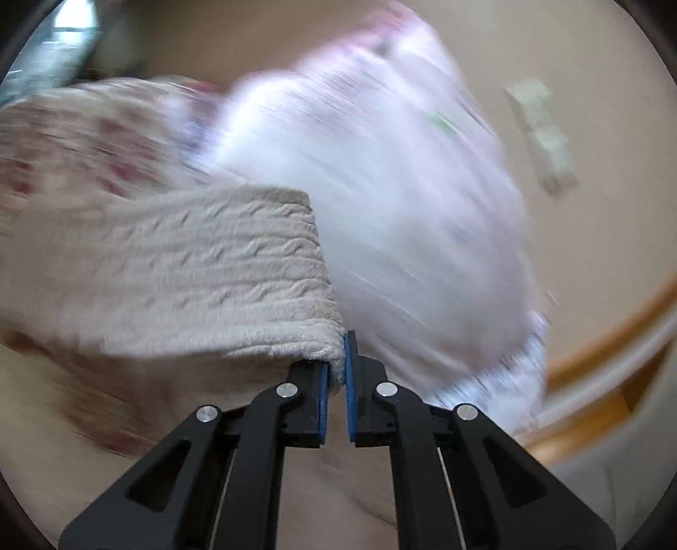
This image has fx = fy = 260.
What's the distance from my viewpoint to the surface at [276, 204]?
Around 12.6 centimetres

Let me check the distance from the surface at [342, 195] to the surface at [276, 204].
Around 11.0 centimetres

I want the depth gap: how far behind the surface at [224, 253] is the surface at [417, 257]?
Around 13.1 centimetres

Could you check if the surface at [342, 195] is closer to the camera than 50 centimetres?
Yes

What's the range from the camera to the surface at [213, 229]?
Around 11.6 centimetres

